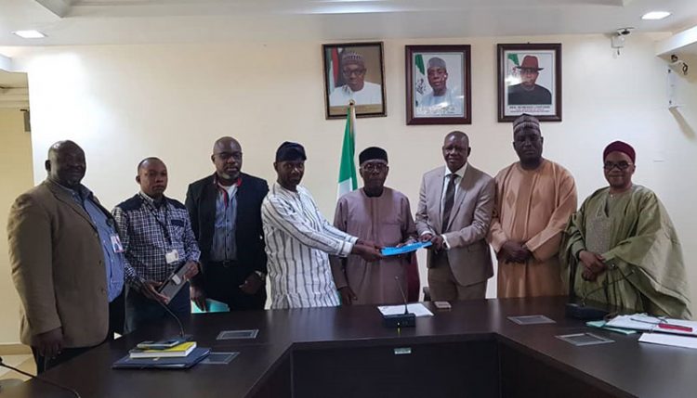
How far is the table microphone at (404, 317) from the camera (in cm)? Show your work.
Edges: (383, 316), (415, 316)
Physical span across the view: about 14.0 cm
Span in the image = 415 - 383 = 32 px
Focal length: about 470 px
Distance = focal length * physical span / span in the image = 470 * 14.0 / 32 = 205.6 cm
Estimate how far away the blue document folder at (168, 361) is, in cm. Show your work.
Edges: (112, 367), (207, 356)
Physical span across the view: about 33.2 cm
Span in the image = sqrt((207 - 112)^2 + (367 - 356)^2) = 96 px
Distance = focal length * physical span / span in the image = 470 * 33.2 / 96 = 162.5 cm
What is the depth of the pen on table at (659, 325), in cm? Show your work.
Edges: (631, 318), (693, 330)
Physical span across the view: about 24.8 cm
Span in the image = sqrt((693 - 631)^2 + (330 - 318)^2) = 63 px
Distance = focal length * physical span / span in the image = 470 * 24.8 / 63 = 185.0 cm
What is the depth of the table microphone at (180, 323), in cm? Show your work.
Edges: (163, 301), (186, 341)
Physical span across the view: about 19.4 cm
Span in the image = sqrt((186 - 163)^2 + (341 - 301)^2) = 46 px
Distance = focal length * physical span / span in the image = 470 * 19.4 / 46 = 198.2 cm
